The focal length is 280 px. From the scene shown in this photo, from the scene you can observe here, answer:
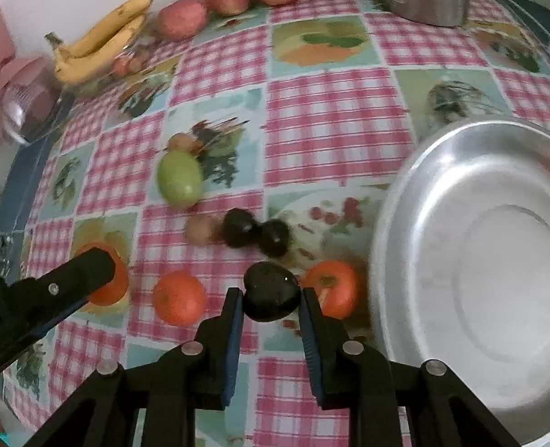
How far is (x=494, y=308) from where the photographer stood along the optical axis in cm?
13.7

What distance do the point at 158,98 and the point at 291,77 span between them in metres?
0.173

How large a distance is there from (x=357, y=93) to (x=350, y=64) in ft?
0.141

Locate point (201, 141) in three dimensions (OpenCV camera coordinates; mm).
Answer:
(-71, -79, 255)

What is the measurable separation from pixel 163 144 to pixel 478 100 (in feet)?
1.046

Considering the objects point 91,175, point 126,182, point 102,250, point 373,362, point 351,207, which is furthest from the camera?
point 91,175

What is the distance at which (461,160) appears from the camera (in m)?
0.165

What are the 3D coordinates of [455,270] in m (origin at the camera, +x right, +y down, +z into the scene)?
(0.120, 0.031, 0.155)

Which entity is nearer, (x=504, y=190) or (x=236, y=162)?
(x=504, y=190)

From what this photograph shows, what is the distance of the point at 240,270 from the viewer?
0.199 meters

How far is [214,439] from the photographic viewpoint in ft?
0.496

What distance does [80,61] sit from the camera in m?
0.327

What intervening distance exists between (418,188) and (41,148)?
0.625 metres

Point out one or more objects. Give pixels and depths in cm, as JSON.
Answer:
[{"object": "dark avocado", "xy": [272, 293], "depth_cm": 11.5}, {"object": "checked tablecloth", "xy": [315, 113], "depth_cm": 22.7}, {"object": "steel bowl", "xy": [401, 230], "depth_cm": 15.8}]

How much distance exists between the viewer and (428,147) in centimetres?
15.5

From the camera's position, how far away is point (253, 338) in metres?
0.178

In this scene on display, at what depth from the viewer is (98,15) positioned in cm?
31.7

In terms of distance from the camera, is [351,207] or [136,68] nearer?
[351,207]
